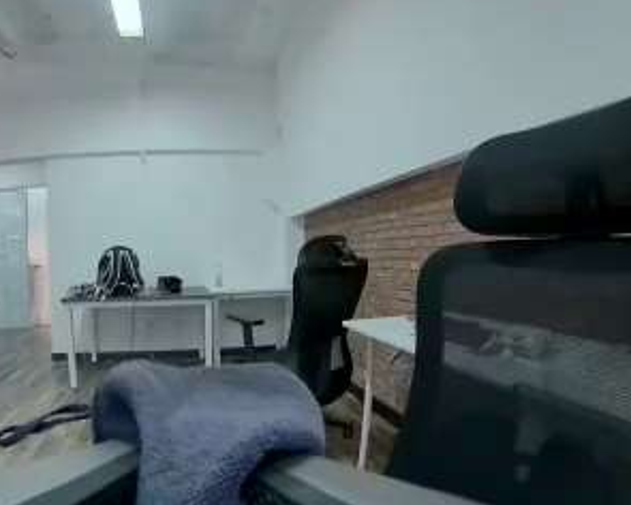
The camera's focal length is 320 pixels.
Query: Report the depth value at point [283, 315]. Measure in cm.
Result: 328.1 cm
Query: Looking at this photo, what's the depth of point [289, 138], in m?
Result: 3.071 m
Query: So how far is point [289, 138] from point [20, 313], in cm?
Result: 440.1 cm
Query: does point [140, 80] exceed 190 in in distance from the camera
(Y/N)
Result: N
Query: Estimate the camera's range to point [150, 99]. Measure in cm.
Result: 277.8 cm
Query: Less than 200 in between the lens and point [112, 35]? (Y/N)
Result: Y
